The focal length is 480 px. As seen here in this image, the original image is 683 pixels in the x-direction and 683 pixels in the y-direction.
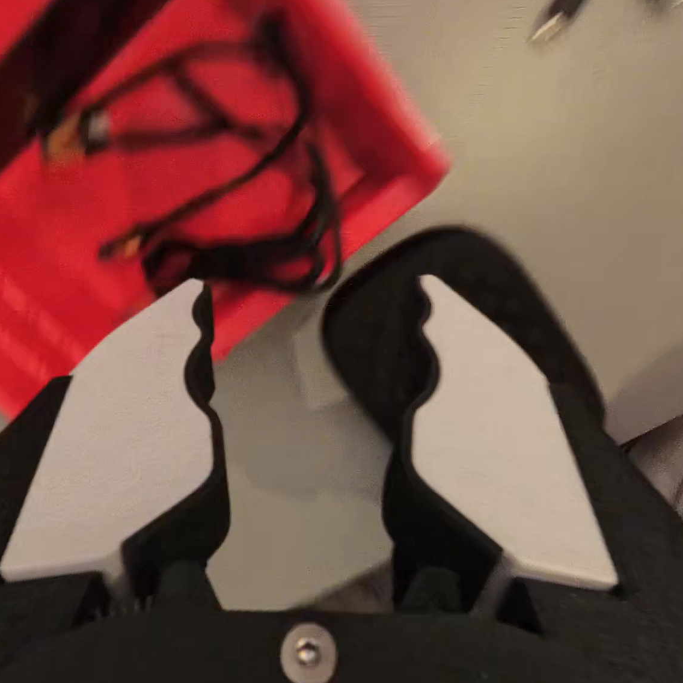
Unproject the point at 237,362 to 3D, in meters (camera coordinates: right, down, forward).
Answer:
(-0.069, 0.013, 0.313)

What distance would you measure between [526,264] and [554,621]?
0.255 m

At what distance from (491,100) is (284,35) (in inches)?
4.62

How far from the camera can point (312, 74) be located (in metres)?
0.216

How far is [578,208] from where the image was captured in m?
0.276

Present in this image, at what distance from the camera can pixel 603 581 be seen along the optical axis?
6.4cm

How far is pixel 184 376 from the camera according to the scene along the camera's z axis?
9.0 cm

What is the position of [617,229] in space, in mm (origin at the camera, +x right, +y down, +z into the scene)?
(154, -64, 280)

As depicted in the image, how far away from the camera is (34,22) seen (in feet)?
0.545

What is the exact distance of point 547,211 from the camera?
0.905 feet

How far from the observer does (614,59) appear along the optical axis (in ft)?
0.810

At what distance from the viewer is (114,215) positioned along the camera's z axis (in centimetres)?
27.2

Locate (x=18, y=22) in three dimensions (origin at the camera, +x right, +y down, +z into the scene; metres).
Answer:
(-0.169, -0.166, 0.233)

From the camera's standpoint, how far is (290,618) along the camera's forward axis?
53 millimetres
